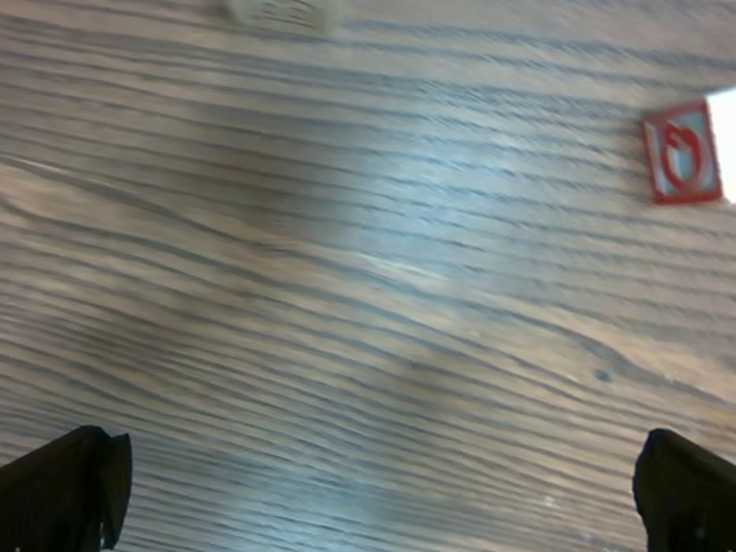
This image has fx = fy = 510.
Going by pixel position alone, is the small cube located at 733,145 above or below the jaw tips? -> Above
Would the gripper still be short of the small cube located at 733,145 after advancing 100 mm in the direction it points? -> No
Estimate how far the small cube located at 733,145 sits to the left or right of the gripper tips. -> 4.0 in to the right
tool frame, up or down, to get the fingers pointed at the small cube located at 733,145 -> Up
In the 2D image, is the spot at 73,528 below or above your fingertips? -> Below
